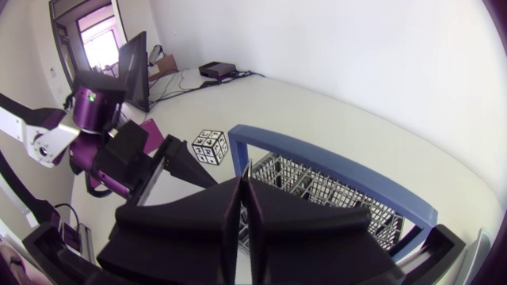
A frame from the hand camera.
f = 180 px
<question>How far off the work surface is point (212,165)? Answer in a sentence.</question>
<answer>Its height is 0.0 cm.</answer>
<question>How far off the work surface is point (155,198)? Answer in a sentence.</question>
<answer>Its height is 0.0 cm.</answer>
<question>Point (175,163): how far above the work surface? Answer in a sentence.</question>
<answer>It's 16.6 cm up.</answer>
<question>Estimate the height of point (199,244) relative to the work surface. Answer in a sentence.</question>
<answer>Its height is 26.1 cm.</answer>
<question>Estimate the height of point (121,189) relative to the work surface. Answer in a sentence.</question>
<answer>Its height is 19.3 cm.</answer>
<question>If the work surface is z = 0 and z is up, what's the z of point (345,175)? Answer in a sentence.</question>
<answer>It's 21.5 cm up.</answer>
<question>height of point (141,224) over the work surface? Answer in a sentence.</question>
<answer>It's 27.1 cm up.</answer>
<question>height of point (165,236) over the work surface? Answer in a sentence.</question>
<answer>It's 26.4 cm up.</answer>
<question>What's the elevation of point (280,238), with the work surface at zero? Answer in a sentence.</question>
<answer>Its height is 25.9 cm.</answer>
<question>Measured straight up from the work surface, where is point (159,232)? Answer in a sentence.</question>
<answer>It's 26.7 cm up.</answer>
